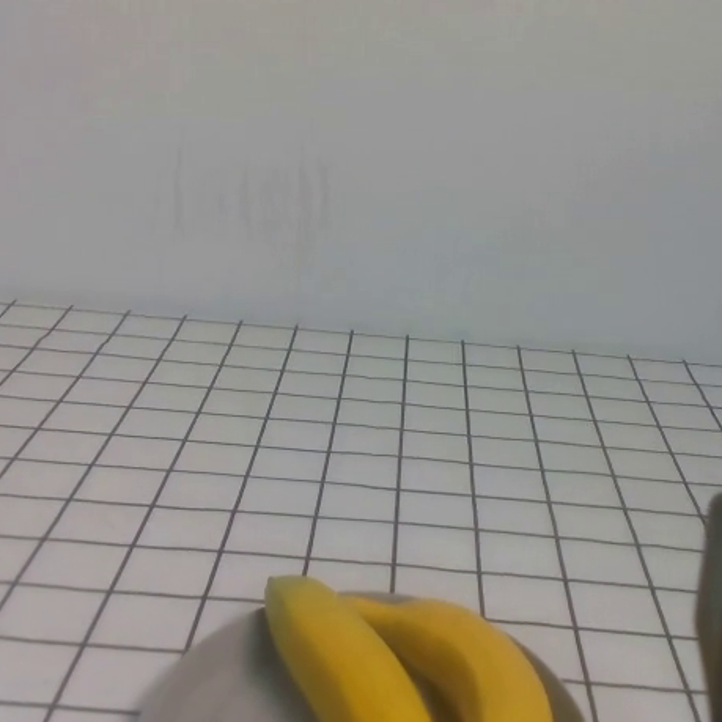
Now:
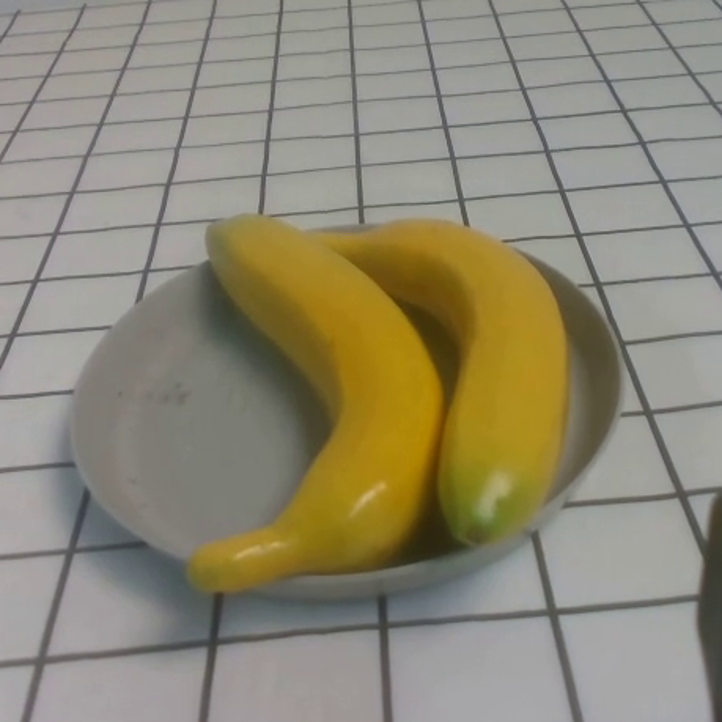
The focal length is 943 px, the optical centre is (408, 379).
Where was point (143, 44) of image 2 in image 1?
[229, 366]
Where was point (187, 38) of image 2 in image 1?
[267, 366]
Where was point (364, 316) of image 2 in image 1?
[390, 704]
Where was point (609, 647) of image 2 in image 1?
out of view
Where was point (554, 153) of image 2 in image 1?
[562, 540]
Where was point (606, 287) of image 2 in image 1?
[593, 686]
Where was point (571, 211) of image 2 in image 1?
[571, 601]
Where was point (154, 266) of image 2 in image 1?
[212, 594]
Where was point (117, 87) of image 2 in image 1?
[202, 405]
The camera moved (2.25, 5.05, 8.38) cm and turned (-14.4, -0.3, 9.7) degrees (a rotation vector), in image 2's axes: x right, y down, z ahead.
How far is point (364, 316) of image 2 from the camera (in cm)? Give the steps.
In image 1: (390, 704)
Lens distortion: small
Without the rotation = (390, 704) rotated by (14.4, 0.3, -9.7) degrees = (428, 454)
Parallax in y = 454 - 316 = 138 px
Pixels from centre = 454 - 379 = 75 px
Depth = (focal length * move down - pixels from centre * move ahead) / parallax = (943 * 5.05 - 75 * 8.38) / 138 = (4762.15 - 628.5) / 138 = 4133.65 / 138 = 30.0 cm
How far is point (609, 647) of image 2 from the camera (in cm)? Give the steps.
In image 1: out of view, so can't triangulate
Depth by eye ≈ 25.8 cm
